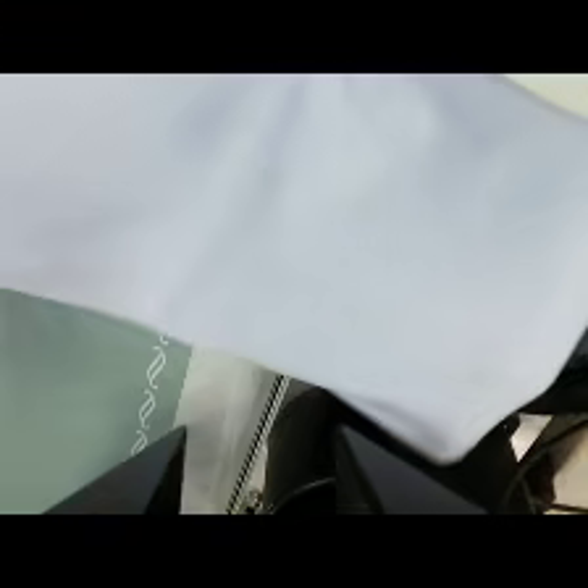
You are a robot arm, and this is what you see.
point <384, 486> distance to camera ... 148 mm
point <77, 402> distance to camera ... 427 mm
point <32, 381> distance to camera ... 417 mm
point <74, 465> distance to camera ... 462 mm
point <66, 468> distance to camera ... 463 mm
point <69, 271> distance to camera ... 364 mm
